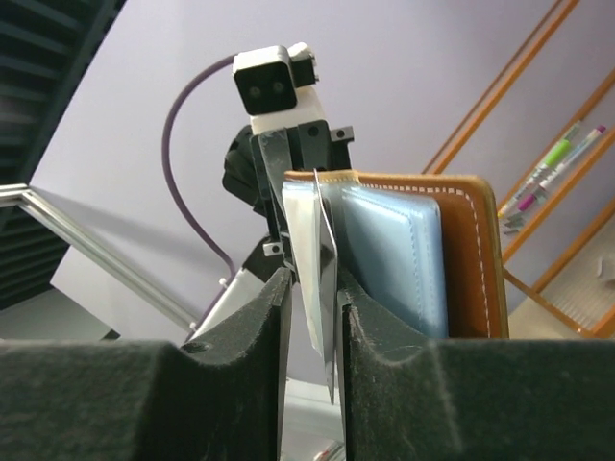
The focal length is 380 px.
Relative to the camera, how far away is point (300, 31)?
0.646 meters

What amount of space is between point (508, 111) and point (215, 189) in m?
0.543

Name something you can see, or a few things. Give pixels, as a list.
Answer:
- pale credit card [309,250]

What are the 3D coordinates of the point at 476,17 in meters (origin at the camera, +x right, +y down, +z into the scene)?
(0.266, -0.357, 0.611)

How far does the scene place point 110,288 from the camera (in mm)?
1038

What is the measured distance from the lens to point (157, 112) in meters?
0.715

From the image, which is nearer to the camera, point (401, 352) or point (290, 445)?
point (401, 352)

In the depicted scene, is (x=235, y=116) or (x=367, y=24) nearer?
(x=367, y=24)

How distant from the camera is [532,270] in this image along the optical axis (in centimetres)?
65.0

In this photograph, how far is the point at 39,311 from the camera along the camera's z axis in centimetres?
290.7

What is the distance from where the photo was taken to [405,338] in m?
0.079

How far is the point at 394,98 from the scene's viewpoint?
25.89 inches

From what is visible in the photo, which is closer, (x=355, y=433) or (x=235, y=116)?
(x=355, y=433)

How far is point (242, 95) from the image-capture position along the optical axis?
0.284 m

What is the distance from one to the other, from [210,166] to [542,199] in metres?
0.555

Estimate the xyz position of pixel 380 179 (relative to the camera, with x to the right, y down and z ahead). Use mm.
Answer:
(23, -20, 131)

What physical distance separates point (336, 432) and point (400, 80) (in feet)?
1.840

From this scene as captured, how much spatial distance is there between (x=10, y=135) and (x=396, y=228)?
2.795 m
